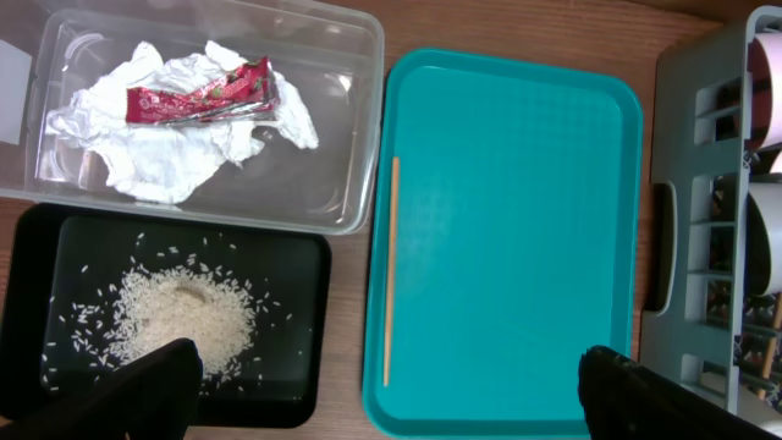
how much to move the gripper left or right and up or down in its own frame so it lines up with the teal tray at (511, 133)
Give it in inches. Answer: right: 5.3 and down: 1.5
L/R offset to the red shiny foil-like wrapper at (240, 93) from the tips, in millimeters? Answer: left: 141
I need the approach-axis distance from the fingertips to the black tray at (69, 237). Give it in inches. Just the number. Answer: 10.2
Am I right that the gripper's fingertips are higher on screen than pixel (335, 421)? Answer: Yes.
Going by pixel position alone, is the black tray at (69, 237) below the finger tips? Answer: No.
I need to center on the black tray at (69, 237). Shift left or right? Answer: left
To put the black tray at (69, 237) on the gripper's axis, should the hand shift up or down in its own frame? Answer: down
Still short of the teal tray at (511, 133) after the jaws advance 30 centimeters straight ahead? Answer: Yes.
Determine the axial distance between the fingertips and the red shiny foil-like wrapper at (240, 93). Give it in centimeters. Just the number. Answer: 30.6
